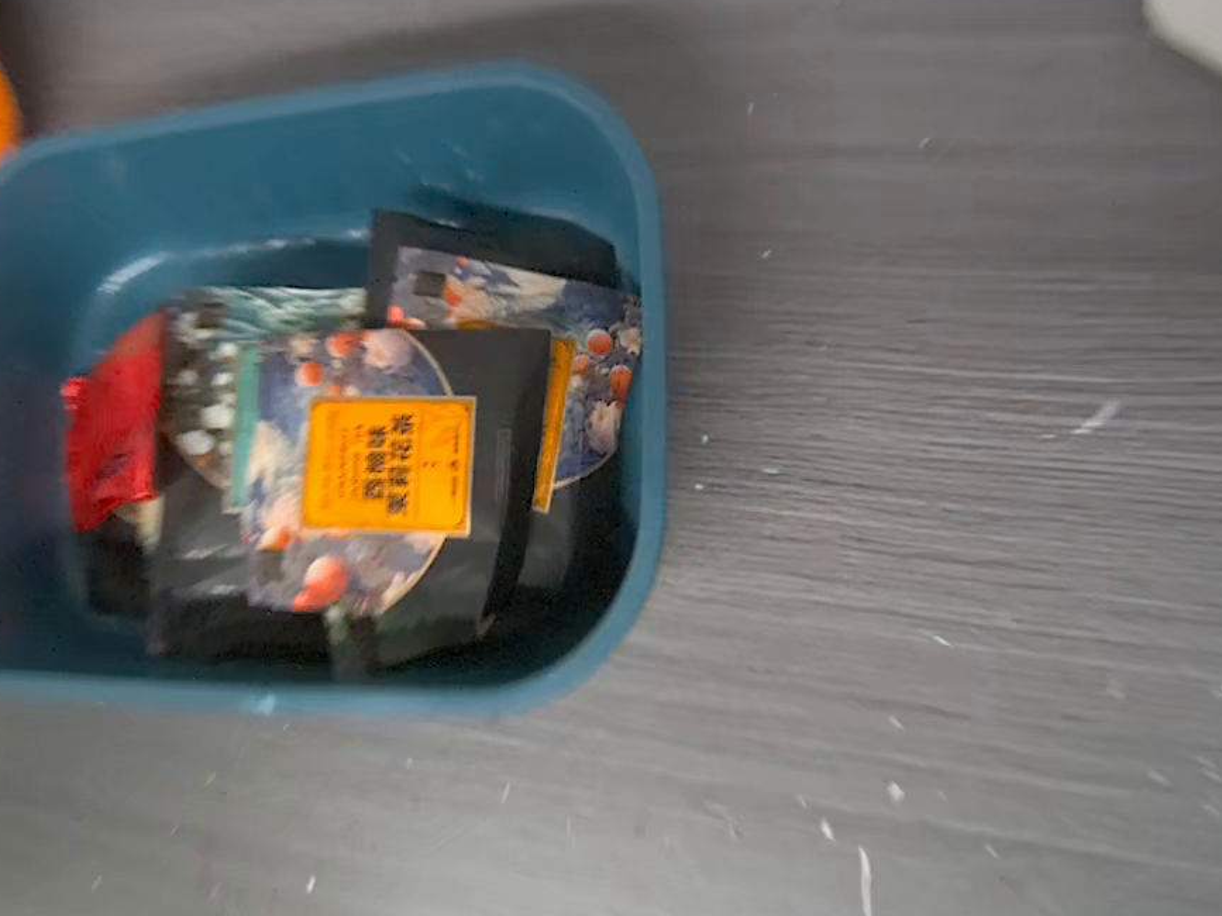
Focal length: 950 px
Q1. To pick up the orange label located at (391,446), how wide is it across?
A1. 2.0 inches

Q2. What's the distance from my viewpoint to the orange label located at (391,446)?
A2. 10.8 inches

